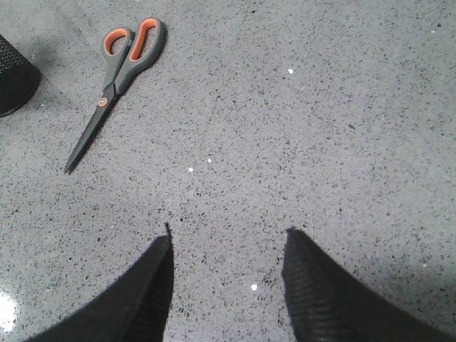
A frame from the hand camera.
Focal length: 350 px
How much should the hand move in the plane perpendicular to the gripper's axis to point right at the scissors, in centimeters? Lining the jaws up with the scissors requires a translation of 10.7 cm left and 3.9 cm up.
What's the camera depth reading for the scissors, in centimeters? The depth at the scissors is 37.6 cm.
